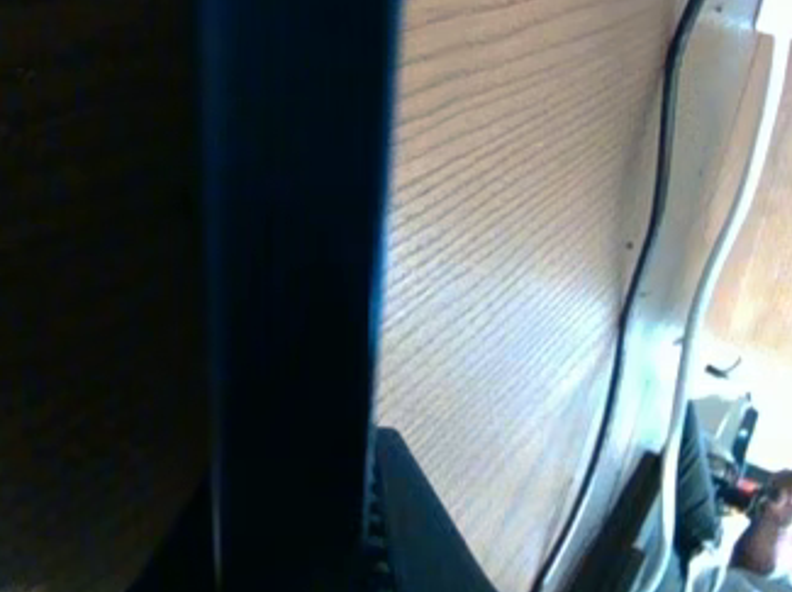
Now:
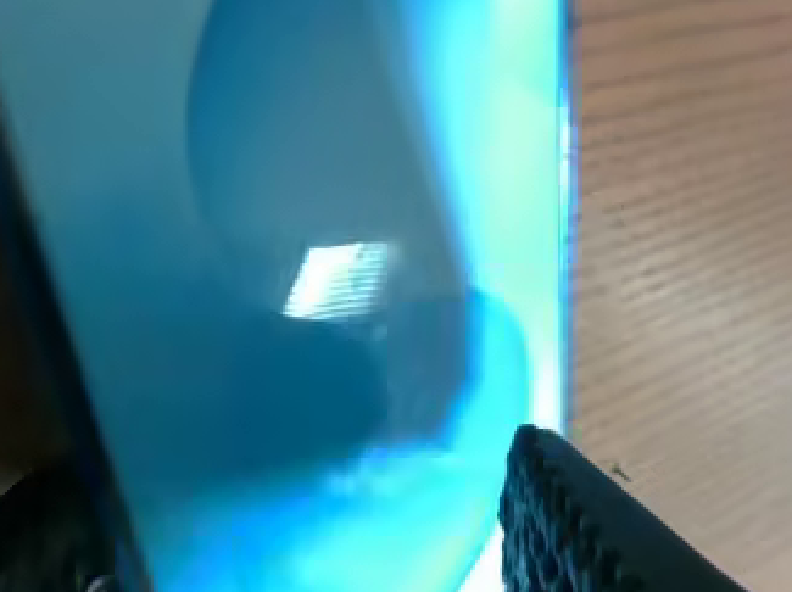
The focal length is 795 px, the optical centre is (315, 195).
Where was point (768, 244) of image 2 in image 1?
[500, 210]
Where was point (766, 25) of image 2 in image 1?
[507, 8]
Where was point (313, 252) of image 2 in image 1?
moved
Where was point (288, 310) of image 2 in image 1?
moved
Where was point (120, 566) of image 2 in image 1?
moved
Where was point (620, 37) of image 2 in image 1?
[405, 19]
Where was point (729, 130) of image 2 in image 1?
[479, 108]
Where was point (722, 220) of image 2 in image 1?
[471, 192]
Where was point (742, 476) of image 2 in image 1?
[474, 420]
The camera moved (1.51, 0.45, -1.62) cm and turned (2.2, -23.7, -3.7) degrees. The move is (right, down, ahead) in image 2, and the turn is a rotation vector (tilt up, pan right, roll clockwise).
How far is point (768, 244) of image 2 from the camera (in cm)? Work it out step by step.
Match in image 1: (500, 210)
Lens distortion: small
With the camera's turn undone = (500, 210) rotated by (-2.2, 23.7, 3.7) degrees = (907, 274)
Shift in x = 907 - 768 = 139 px
Pixels from centre = 907 - 315 = 592 px
Depth = (focal length · move right - pixels from centre · move ahead) / shift = (795 · 1.51 - 592 · (-1.62)) / 139 = (1200.45 - (-959.04)) / 139 = 2159.49 / 139 = 15.5 cm
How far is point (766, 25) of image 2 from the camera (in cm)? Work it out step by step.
Match in image 1: (507, 8)
Lens distortion: small
With the camera's turn undone = (507, 8) rotated by (-2.2, 23.7, 3.7) degrees = (931, 30)
Shift in x = 931 - 766 = 165 px
Pixels from centre = 931 - 315 = 616 px
Depth = (focal length · move right - pixels from centre · move ahead) / shift = (795 · 1.51 - 616 · (-1.62)) / 165 = (1200.45 - (-997.92)) / 165 = 2198.37 / 165 = 13.3 cm
